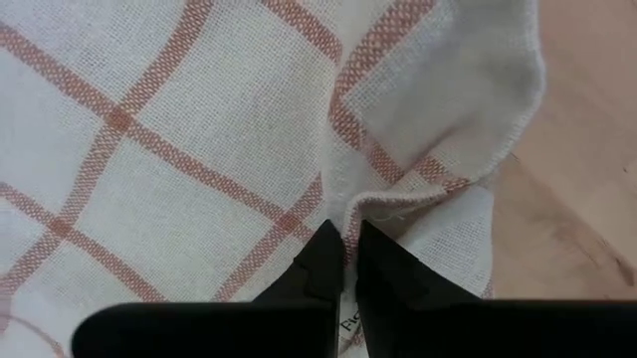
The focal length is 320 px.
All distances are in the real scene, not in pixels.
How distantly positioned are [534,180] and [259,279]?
0.107m

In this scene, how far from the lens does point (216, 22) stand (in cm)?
10.1

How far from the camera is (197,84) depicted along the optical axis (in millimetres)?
106

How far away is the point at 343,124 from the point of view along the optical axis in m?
0.100

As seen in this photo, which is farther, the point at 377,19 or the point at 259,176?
the point at 259,176

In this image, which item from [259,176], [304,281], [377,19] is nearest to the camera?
[304,281]

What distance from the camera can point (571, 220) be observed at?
0.117 meters

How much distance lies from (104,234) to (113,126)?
4.4cm

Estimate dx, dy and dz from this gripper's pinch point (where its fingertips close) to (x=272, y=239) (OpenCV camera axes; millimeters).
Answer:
(-27, 3, 11)

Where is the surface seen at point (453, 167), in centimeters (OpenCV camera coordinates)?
(4.4, -0.4, 10.4)

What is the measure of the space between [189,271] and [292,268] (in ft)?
0.244

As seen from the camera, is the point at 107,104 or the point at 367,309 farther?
the point at 107,104

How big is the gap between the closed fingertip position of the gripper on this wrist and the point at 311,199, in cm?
1.8

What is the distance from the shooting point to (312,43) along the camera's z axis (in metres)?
0.101

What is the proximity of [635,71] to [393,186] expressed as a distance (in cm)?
8.2

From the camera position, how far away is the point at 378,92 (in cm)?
9.8

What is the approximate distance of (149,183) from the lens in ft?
0.386

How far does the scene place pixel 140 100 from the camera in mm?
109

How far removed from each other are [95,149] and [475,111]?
132 mm

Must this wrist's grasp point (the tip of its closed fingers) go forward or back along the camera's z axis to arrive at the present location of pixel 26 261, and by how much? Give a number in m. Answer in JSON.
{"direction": "forward", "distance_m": 0.022}

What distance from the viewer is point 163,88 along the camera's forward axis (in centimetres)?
10.7

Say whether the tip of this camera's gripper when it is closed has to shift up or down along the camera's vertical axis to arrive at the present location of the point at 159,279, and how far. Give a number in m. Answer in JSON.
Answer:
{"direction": "down", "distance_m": 0.022}

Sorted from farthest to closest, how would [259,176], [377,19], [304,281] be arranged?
[259,176], [377,19], [304,281]

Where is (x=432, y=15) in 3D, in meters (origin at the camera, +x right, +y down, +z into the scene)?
(0.033, -0.047, 0.091)

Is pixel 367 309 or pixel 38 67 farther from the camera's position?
pixel 38 67

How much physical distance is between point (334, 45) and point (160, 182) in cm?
7.8

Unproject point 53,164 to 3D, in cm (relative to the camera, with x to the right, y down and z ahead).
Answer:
(-9.7, -0.6, 11.8)
